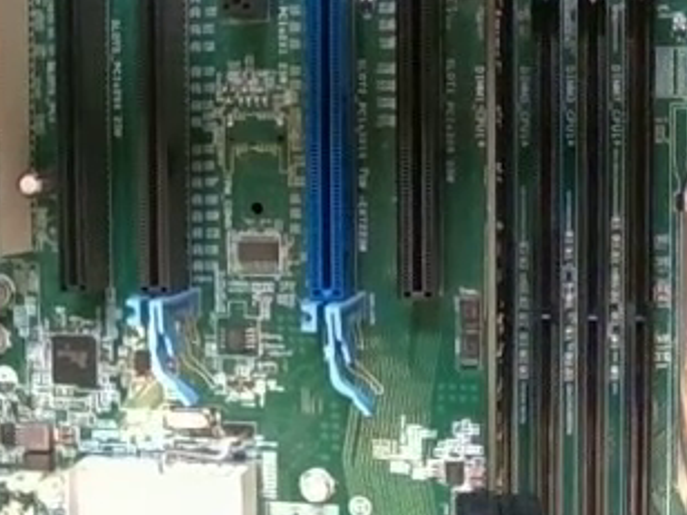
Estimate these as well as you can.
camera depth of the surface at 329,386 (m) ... 0.21
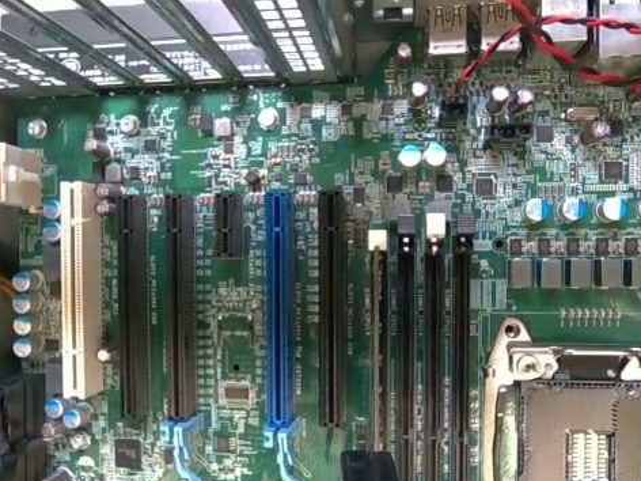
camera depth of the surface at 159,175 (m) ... 0.22
